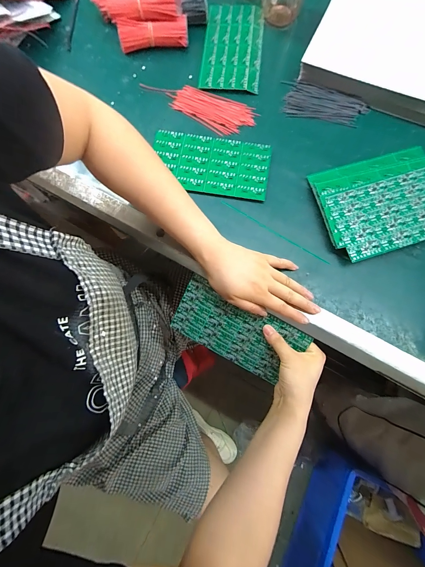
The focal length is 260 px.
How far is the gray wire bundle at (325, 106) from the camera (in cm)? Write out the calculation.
Opposite edges: (284, 97), (369, 110)
Real size ≈ 14.5 cm
Apparent size = √((369 - 284)² + (110 - 97)²) = 86 px
Depth = focal length · real size / apparent size = 260 · 14.5 / 86 = 43.8 cm
